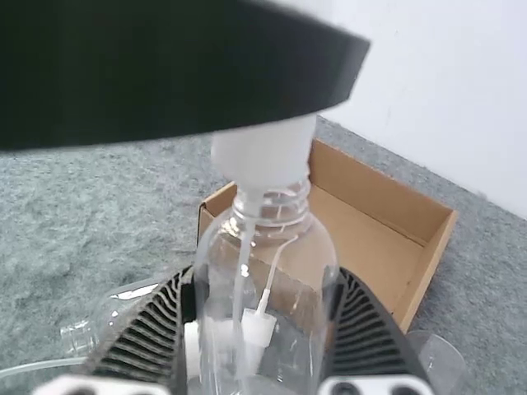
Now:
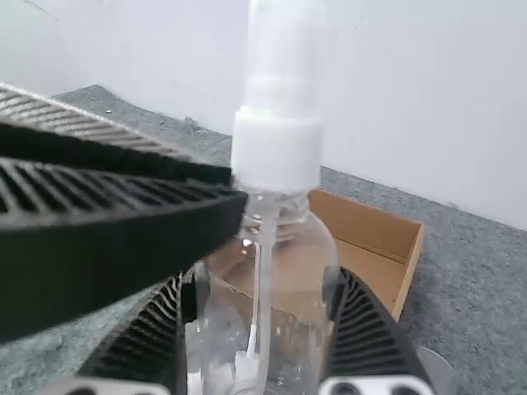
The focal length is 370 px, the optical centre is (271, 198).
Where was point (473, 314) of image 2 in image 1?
[486, 309]
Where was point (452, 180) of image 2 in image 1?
[487, 169]
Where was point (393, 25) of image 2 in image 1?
out of view
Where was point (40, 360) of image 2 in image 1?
[46, 285]
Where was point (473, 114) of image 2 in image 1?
out of view
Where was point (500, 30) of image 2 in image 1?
out of view
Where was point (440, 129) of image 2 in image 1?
[487, 113]
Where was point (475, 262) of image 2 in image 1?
[496, 257]
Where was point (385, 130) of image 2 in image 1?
[428, 104]
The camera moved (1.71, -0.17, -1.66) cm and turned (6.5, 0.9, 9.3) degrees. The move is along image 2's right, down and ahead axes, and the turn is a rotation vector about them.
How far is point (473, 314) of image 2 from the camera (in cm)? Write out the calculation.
In image 1: (486, 309)
Lens distortion: small
With the camera's turn undone = (486, 309) rotated by (-6.5, -0.9, -9.3) degrees = (505, 318)
Parallax in x = 505 - 473 = 32 px
Pixels from centre = 505 - 271 = 234 px
Depth = (focal length · move right - pixels from centre · move ahead) / parallax = (370 · 1.71 - 234 · (-1.66)) / 32 = (632.7 - (-388.44)) / 32 = 1021.14 / 32 = 31.9 cm
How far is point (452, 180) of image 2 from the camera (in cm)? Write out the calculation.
In image 1: (487, 169)
Lens distortion: small
With the camera's turn undone = (487, 169) rotated by (-6.5, -0.9, -9.3) degrees = (474, 177)
Parallax in x = 474 - 452 = 22 px
Pixels from centre = 474 - 271 = 203 px
Depth = (focal length · move right - pixels from centre · move ahead) / parallax = (370 · 1.71 - 203 · (-1.66)) / 22 = (632.7 - (-336.98)) / 22 = 969.68 / 22 = 44.1 cm
